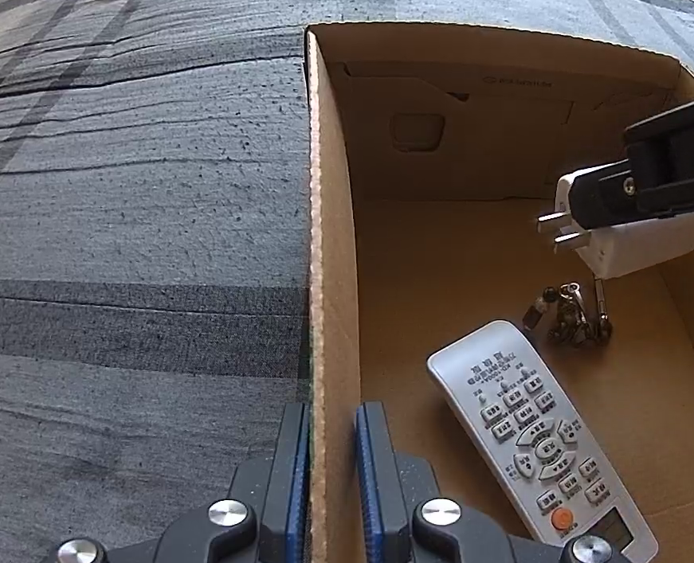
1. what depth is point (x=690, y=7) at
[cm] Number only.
56.2
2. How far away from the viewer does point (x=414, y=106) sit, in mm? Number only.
243
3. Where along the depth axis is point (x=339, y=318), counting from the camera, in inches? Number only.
5.3
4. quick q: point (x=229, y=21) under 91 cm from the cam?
yes
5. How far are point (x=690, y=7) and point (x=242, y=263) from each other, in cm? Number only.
82.0
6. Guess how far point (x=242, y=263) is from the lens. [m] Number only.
0.265
